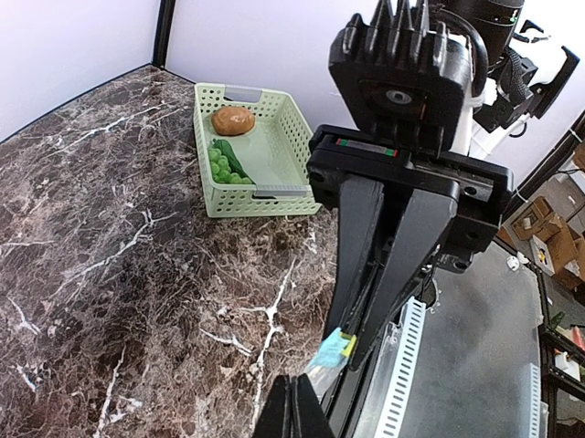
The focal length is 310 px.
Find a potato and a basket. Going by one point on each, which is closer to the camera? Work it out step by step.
Potato: pixel (233, 119), depth: about 58.7 cm
Basket: pixel (260, 203), depth: about 47.6 cm
Comparison: 47.6 < 58.7
Answer: basket
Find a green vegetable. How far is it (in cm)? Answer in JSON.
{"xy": [222, 164], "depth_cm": 48.5}
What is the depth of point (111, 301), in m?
0.34
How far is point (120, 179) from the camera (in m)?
0.47
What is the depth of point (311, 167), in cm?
14.8
